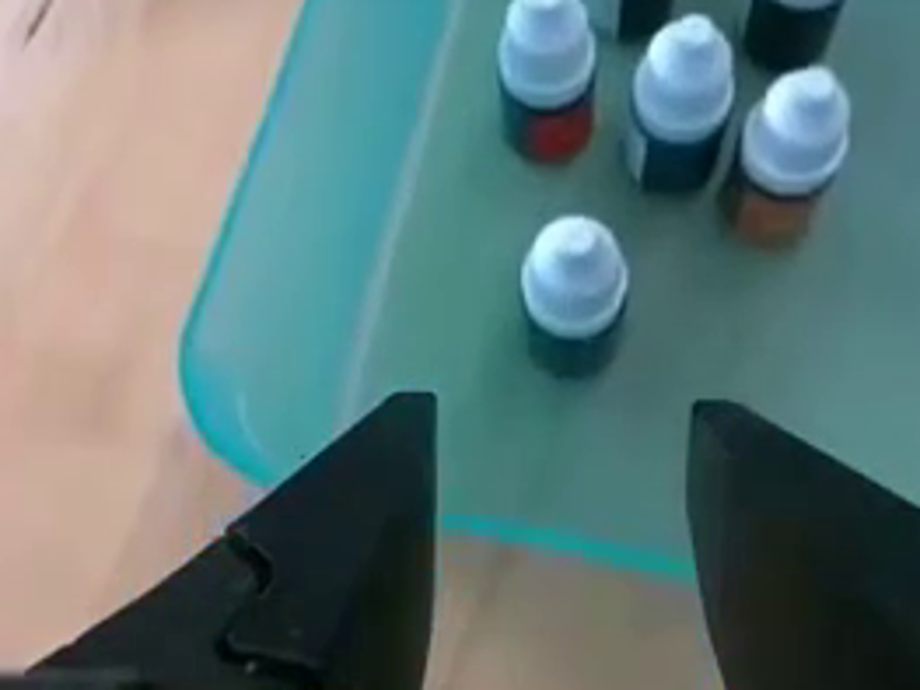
**Question:** Horizontal centring check: should the white-capped bottle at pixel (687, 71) move left or right, with the camera held still?
**Answer:** left

**Question:** With an aperture of 0.8 cm, is the gripper wide enough for the white-capped bottle?
**Answer:** no

